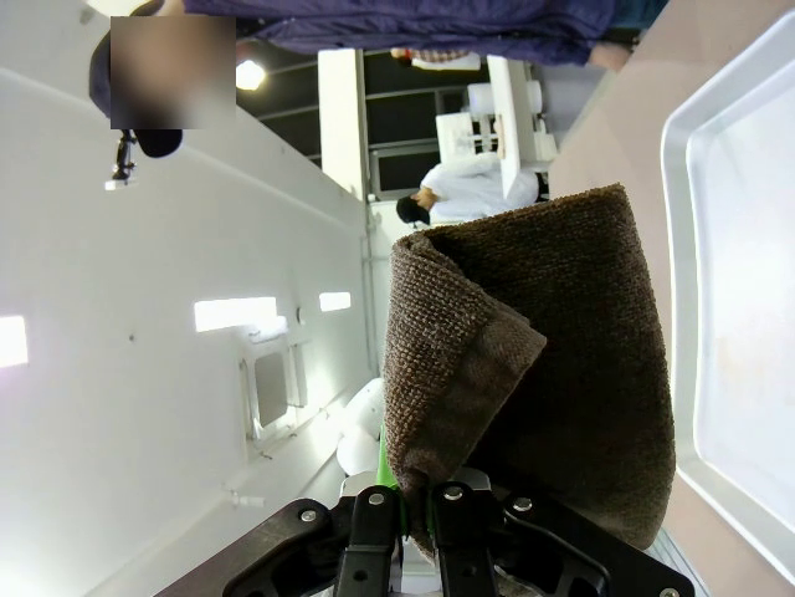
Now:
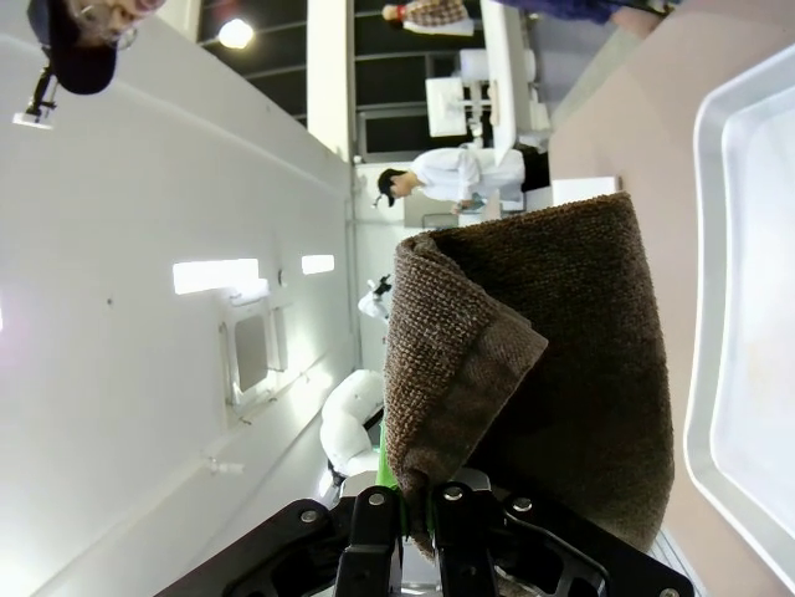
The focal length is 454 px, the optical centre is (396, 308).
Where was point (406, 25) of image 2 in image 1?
[415, 62]
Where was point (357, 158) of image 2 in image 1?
[371, 196]
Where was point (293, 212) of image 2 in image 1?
[310, 250]
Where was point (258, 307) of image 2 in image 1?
[277, 344]
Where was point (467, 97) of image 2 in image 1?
[477, 132]
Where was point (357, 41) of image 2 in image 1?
[367, 80]
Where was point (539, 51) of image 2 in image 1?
[545, 82]
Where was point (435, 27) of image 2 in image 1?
[442, 63]
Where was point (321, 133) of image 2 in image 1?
[335, 173]
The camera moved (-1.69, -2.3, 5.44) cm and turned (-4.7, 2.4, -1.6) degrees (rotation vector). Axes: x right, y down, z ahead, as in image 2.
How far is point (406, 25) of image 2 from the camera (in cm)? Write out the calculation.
Same point in image 1: (415, 62)
Lens distortion: too large to triangulate
Estimated depth ~ 459.7 cm
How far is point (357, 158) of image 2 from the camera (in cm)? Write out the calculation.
Same point in image 1: (371, 196)
Lens distortion: small
Without the rotation = (371, 196) rotated by (4.7, -2.4, 1.6) degrees = (355, 154)
Shift in y = 154 - 158 = -4 px, too small to triangulate
Estimated depth ~ 552.3 cm
